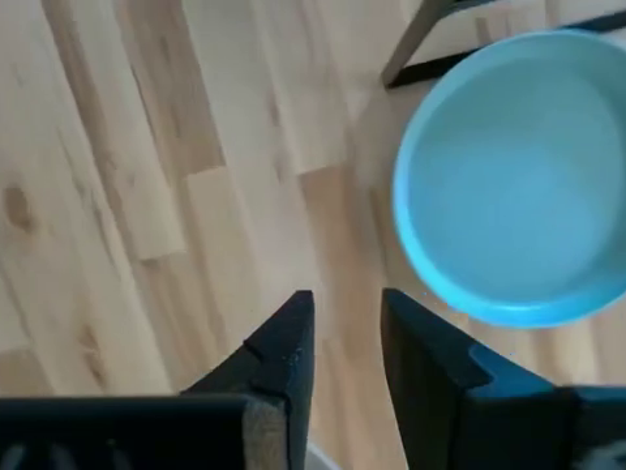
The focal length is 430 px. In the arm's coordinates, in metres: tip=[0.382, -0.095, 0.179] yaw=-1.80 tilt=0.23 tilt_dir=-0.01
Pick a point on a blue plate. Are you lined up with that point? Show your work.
Blue plate: pixel (543, 170)
Going straight down, the gripper lands at: (338, 225)
Gap right in the picture ≈ 0.136 m
Gap up in the picture ≈ 0.038 m
Picture right, in the arm's axes = (cos(yaw), sin(yaw)) = (cos(-1.80), sin(-1.80)) = (-0.227, -0.974)
Picture up, in the arm's axes = (-sin(yaw), cos(yaw)) = (0.974, -0.227)
Move = gap right · picture right + gap up · picture up = 0.136 · (-0.227, -0.974) + 0.038 · (0.974, -0.227) = (0.006, -0.141) m
New position = tip + move = (0.382, -0.095) + (0.006, -0.141) = (0.388, -0.236) m
Length of the move = √(0.006² + (-0.141)²) = 0.141 m
Lined up (within 0.02 m)? 0.141 ≥ 0.02, so no
